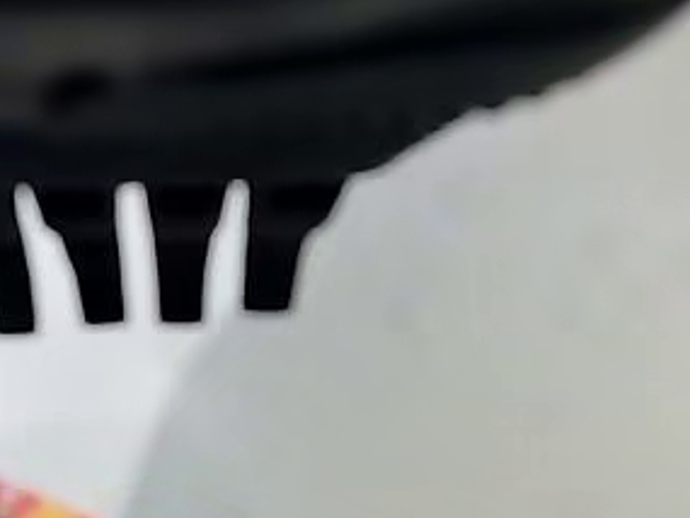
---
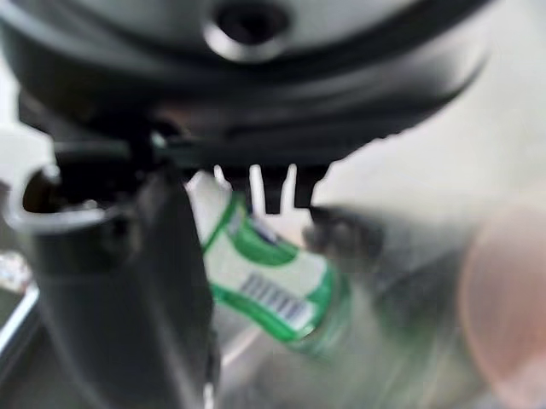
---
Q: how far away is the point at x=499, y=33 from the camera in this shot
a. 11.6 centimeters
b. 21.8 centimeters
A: a.
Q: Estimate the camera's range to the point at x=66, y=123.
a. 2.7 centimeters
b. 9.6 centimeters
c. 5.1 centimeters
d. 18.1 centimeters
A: c.
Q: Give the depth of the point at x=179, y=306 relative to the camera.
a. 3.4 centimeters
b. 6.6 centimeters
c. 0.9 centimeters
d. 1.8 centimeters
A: b.
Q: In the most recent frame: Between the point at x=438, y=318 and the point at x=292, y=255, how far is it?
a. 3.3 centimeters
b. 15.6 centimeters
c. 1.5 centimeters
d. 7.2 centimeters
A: d.
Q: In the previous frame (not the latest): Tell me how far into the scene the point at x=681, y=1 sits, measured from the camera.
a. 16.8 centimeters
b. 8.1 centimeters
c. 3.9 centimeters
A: b.
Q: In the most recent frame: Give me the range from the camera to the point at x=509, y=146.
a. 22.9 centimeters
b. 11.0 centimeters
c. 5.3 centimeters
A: b.
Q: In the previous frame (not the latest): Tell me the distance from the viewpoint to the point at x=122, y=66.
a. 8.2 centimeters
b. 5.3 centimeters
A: b.
